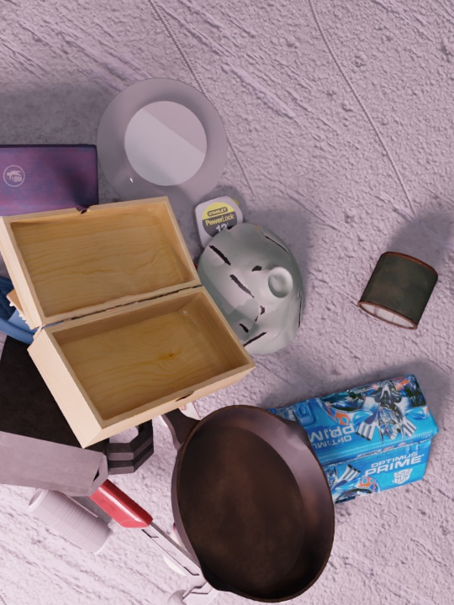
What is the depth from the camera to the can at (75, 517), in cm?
97.9
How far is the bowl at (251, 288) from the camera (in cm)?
98.3
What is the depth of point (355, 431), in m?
1.004
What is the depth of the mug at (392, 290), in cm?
104.9
